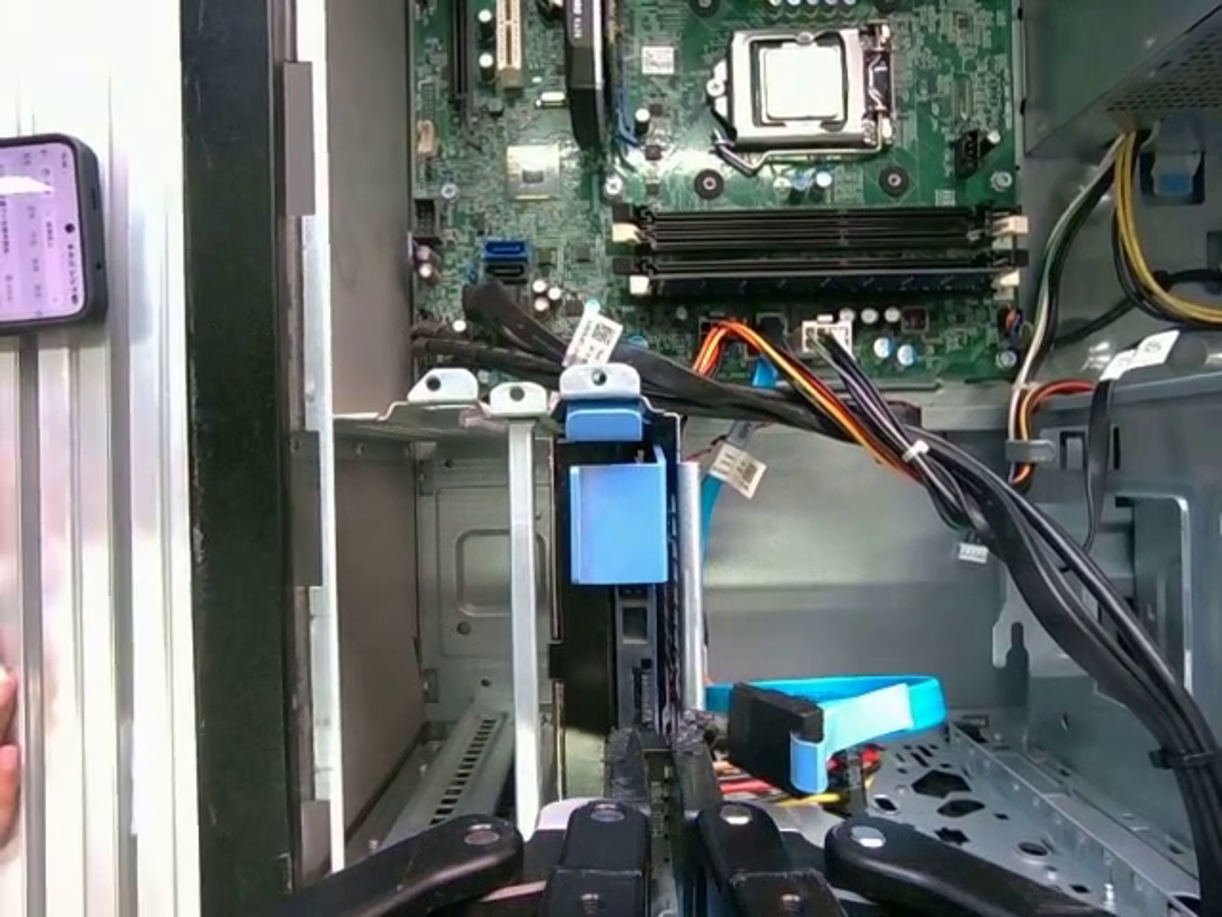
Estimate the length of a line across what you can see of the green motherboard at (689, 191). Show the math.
Physical size ≈ 24.4 cm
Endpoints: (413, 191), (1016, 191)
Size in pixels = 1016 - 413 = 603 px
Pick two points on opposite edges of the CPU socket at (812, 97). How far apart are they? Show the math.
Physical size ≈ 7.3 cm
Endpoints: (711, 104), (892, 93)
Size in pixels = √((892 - 711)² + (104 - 93)²) = 181 px
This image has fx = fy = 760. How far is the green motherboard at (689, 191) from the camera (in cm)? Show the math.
Depth = focal length × physical size / size in pixels = 760 × 24.4 / 603 = 30.8 cm
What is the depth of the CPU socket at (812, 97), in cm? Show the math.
Depth = focal length × physical size / size in pixels = 760 × 7.3 / 181 = 30.7 cm
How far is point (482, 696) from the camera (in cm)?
31.6
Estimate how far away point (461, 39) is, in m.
0.293
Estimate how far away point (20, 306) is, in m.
0.311
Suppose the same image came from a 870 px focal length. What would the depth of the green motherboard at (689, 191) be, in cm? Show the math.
Depth = focal length × physical size / size in pixels = 870 × 24.4 / 603 = 35.2 cm
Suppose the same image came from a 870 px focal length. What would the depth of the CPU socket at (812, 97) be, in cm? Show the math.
Depth = focal length × physical size / size in pixels = 870 × 7.3 / 181 = 35.1 cm
